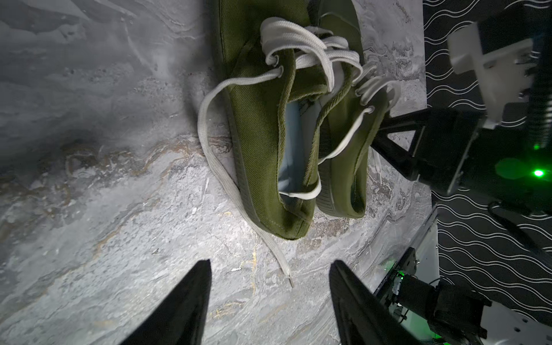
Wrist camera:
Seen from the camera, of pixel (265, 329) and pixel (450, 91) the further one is pixel (450, 91).
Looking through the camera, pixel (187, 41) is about 17 cm away.
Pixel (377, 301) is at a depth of 7 cm.
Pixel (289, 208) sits 19 cm from the camera.
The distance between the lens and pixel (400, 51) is 39 cm.
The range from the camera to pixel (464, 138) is 18 cm.
